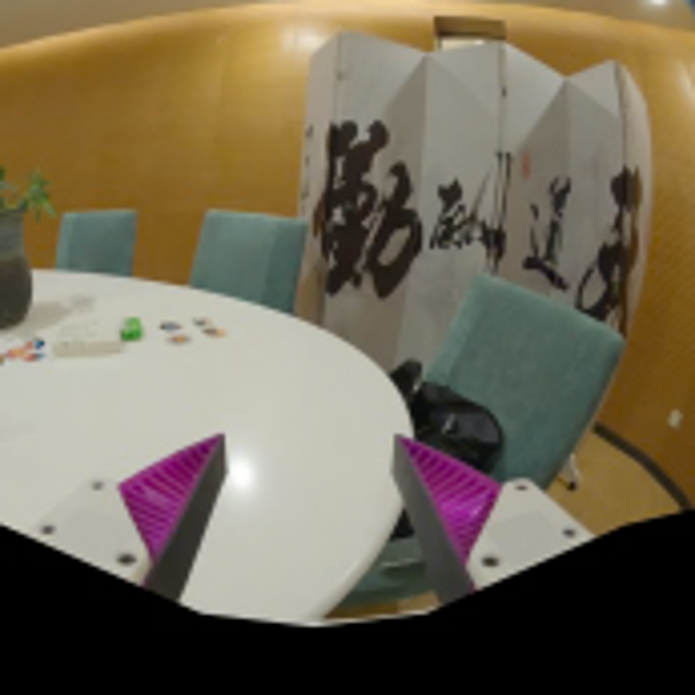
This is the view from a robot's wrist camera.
In three-dimensional space, how far apart are the long white table at x=146, y=415 and the surface at x=307, y=110, in meters? Leave out the unit.
1.62
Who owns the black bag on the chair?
Can't tell from the photo.
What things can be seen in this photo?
There is a white table with a potted plant and some small items on it, teal chairs, a black bag, a folding screen and a gripper's two fingers.
I need the actual distance from the surface at x=455, y=271 to the surface at x=383, y=138, not the on-screen one. I need it in meters. Leave out the unit.
0.65
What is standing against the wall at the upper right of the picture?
It is a pale folding screen with large black calligraphy on it.
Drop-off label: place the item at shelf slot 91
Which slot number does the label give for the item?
Slot 91.
